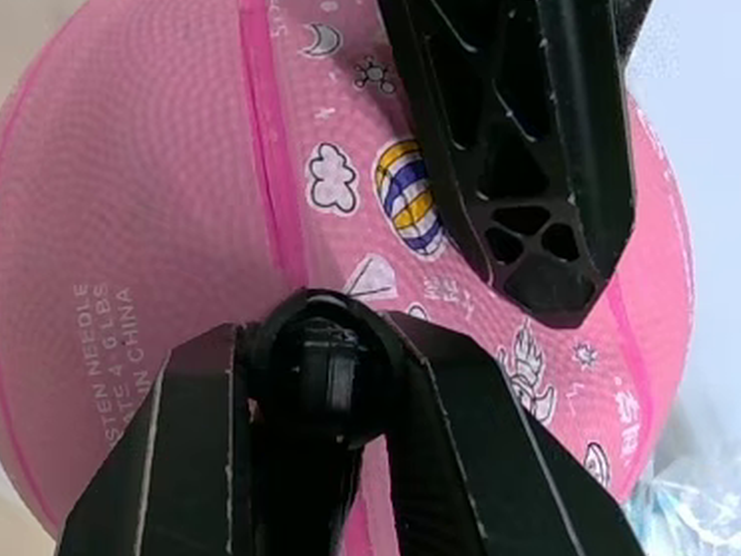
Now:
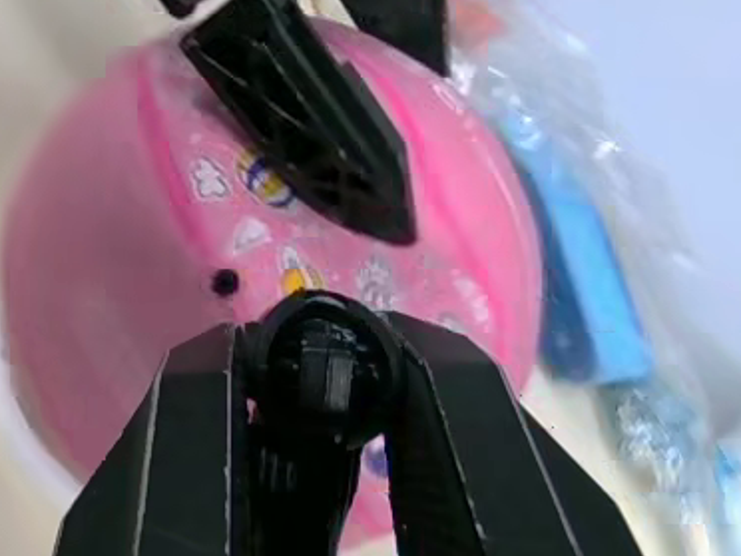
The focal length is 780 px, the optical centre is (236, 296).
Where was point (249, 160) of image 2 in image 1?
[397, 164]
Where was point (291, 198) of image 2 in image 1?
[435, 234]
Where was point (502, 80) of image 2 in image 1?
hidden
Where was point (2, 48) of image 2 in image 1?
out of view
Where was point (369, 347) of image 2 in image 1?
on the gripper
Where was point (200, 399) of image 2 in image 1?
on the gripper
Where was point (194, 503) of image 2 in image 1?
on the gripper
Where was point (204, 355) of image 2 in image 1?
on the gripper
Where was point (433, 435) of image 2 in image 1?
on the gripper
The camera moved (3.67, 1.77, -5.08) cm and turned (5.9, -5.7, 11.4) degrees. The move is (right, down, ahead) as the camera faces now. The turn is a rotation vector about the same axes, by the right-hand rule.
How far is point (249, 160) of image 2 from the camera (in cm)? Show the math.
In image 1: (397, 164)
Lens distortion: small
Without the rotation = (397, 164) rotated by (-5.9, 5.7, -11.4) degrees = (455, 206)
Disparity in x = 455 − 249 = 206 px
Pixels from centre = 455 − 236 = 219 px
Depth = (focal length × move right − pixels from centre × move ahead) / disparity = (780 × 3.67 − 219 × (-5.08)) / 206 = (2862.6 − (-1112.52)) / 206 = 3975.12 / 206 = 19.3 cm
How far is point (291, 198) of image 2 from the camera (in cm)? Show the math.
In image 1: (435, 234)
Lens distortion: small
Without the rotation = (435, 234) rotated by (-5.9, 5.7, -11.4) degrees = (509, 266)
Disparity in x = 509 − 291 = 218 px
Pixels from centre = 509 − 236 = 273 px
Depth = (focal length × move right − pixels from centre × move ahead) / disparity = (780 × 3.67 − 273 × (-5.08)) / 218 = (2862.6 − (-1386.84)) / 218 = 4249.44 / 218 = 19.5 cm
